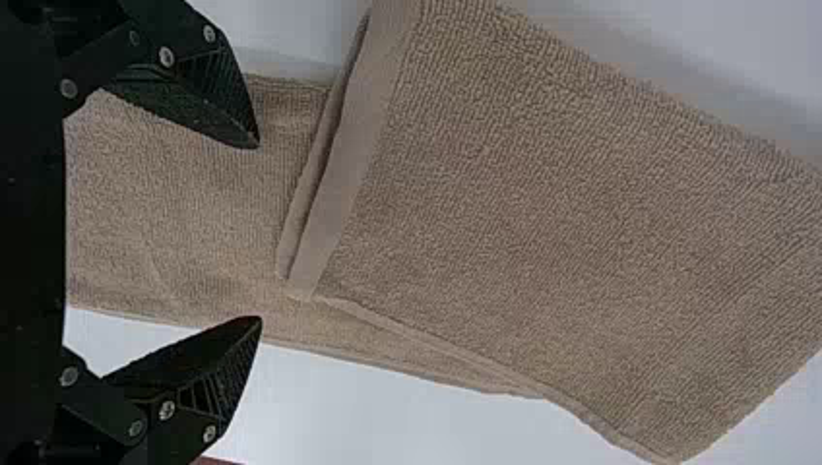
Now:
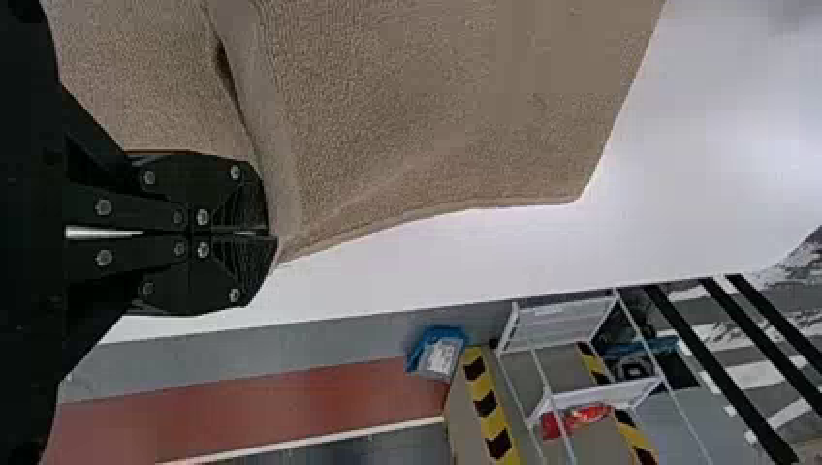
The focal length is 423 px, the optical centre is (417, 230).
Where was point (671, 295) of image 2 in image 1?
out of view
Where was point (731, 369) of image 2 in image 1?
out of view
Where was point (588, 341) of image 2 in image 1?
out of view
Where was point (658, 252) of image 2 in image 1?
out of view
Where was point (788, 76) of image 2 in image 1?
out of view
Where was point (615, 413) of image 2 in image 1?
out of view
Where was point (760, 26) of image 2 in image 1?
out of view
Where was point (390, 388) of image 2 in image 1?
out of view
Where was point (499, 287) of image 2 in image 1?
out of view
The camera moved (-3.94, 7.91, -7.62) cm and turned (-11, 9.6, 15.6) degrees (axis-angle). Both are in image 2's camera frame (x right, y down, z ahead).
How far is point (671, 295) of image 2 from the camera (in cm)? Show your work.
In image 1: out of view, so can't triangulate
Estimated depth ≈ 228.8 cm
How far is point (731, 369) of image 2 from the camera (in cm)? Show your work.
In image 1: out of view, so can't triangulate
Estimated depth ≈ 315.3 cm
